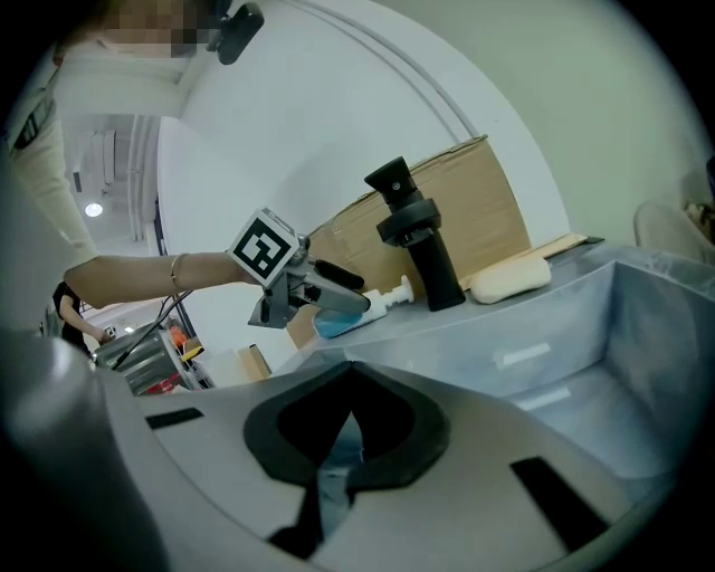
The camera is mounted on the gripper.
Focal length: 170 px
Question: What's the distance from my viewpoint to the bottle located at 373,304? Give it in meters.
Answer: It's about 0.256 m away.

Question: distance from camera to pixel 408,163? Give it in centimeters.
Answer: 25.9 cm or so.

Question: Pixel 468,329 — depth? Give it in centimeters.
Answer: 15.2 cm or so.

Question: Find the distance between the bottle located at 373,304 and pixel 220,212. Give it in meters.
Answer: Estimated: 0.730 m.

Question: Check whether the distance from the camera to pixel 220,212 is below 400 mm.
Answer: no

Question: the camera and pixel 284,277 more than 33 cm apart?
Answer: no

